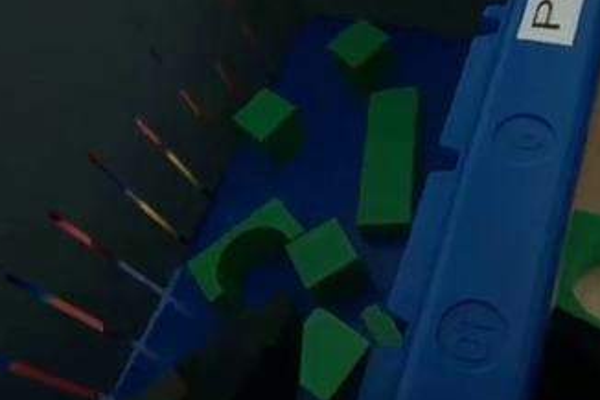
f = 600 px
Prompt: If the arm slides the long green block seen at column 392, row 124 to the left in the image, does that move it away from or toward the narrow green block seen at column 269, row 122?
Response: Toward.

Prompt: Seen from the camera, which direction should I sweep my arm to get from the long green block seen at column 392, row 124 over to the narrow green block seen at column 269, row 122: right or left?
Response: Left.

